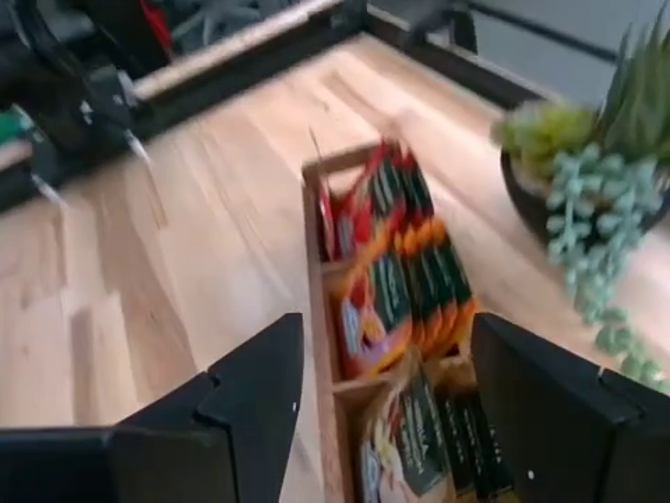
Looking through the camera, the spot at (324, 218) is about 29.7 centimetres away.
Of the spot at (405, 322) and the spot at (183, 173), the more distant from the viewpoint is the spot at (183, 173).
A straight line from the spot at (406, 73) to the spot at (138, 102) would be 33.4 centimetres long.
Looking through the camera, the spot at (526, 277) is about 27.9 centimetres away.
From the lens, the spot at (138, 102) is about 56.9 centimetres away.
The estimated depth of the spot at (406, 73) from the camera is 47.8 centimetres.
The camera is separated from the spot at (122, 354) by 33.3 centimetres.
